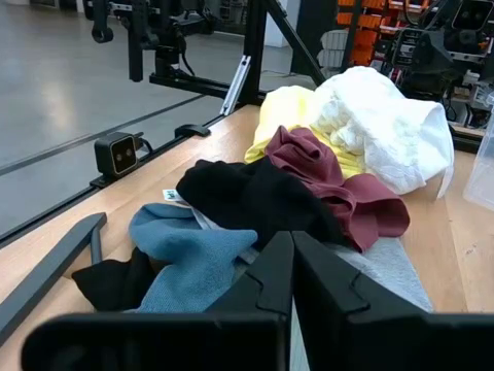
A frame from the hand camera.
Question: Which side edge, left or right, could the maroon cloth @ x=368, y=209 reach only after the longer sideways trip?
Answer: Left

Question: If the white cloth @ x=389, y=128 were nudged toward the picture's centre line, which way would it travel, right or left?
Answer: Left

